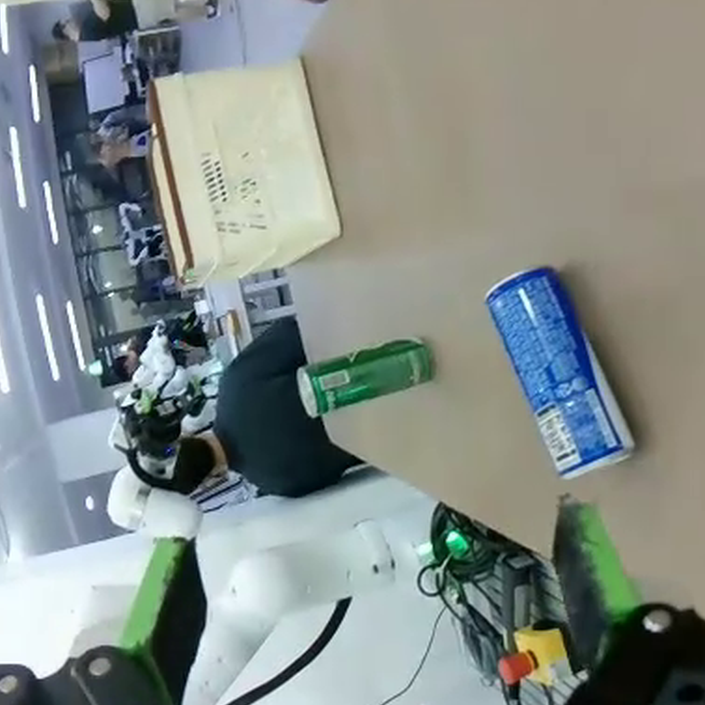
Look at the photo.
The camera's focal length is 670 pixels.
[INFO] the green can at pixel (398, 364) major axis length (metres): 0.138
[INFO] the blue can at pixel (580, 420) overall length (metres): 0.131
[INFO] the green can at pixel (398, 364) - width (metres): 0.050
[INFO] which farther the green can at pixel (398, 364) or the blue can at pixel (580, 420): green can
